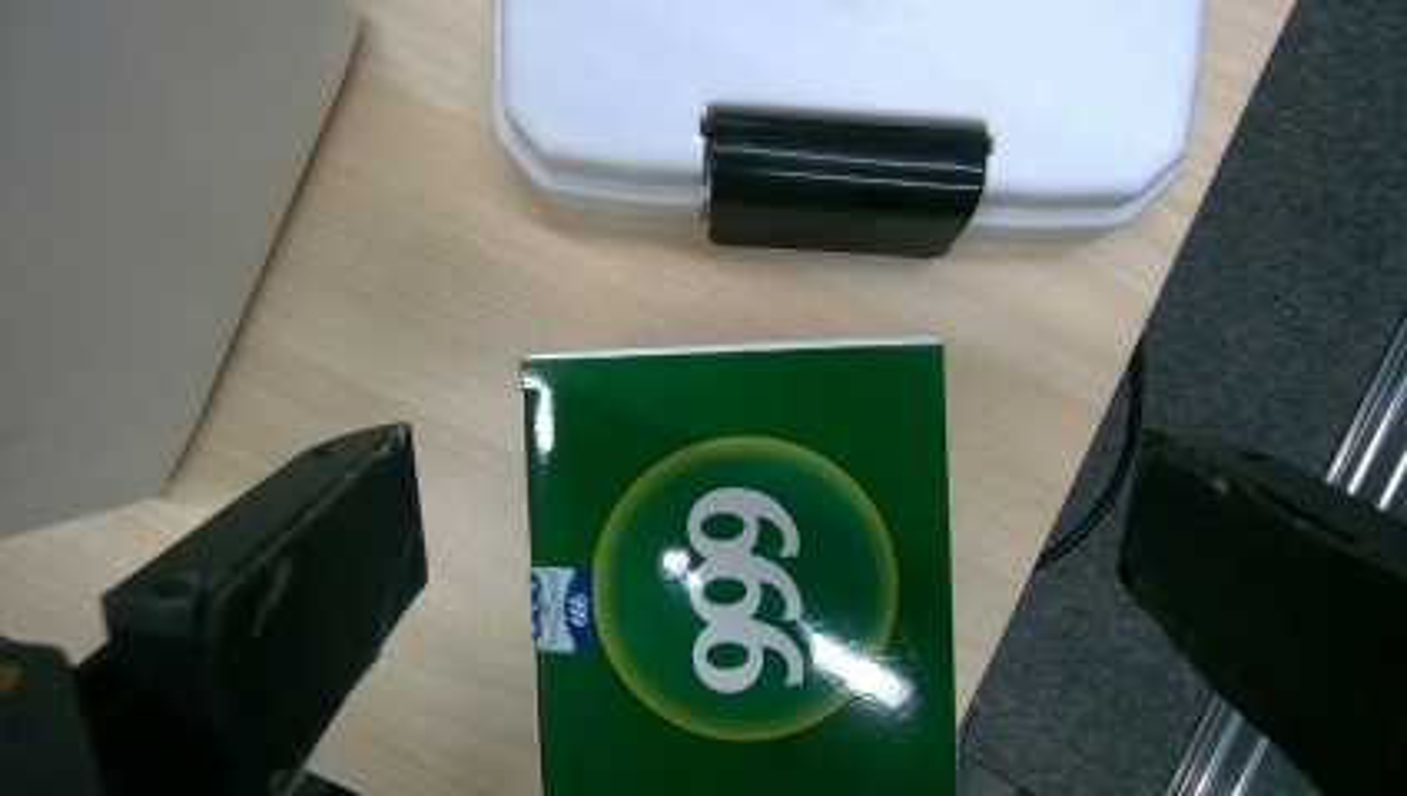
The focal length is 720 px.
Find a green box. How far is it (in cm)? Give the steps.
Position in the image: (741, 465)
Opposite edges: (531, 583), (948, 566)
Apparent span = √((948 - 531)² + (583 - 566)²) = 417 px
Real span ≈ 7.5 cm
Depth = focal length × real span / apparent span = 720 × 7.5 / 417 = 12.9 cm
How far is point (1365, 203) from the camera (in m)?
0.832
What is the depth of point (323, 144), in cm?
20.2
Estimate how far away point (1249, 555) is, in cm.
7.2
